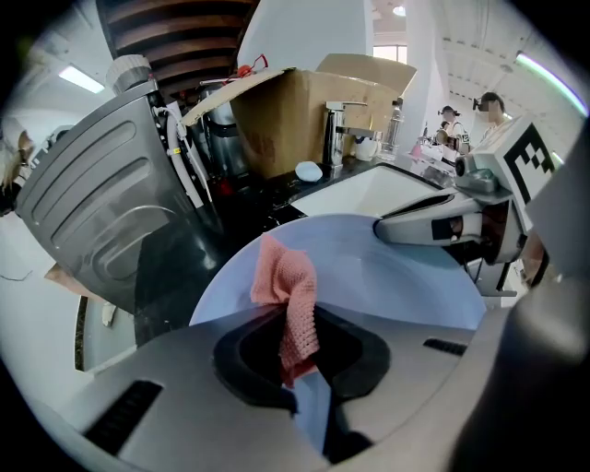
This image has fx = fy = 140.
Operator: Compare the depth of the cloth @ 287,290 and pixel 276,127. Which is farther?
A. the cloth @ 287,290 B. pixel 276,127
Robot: B
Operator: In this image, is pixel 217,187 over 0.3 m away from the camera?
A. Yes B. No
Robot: A
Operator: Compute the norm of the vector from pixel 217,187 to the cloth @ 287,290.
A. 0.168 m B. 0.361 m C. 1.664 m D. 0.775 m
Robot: D
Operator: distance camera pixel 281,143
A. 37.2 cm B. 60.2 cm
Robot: A
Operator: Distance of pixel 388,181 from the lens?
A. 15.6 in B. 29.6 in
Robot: A
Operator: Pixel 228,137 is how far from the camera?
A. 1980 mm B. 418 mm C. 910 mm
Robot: C
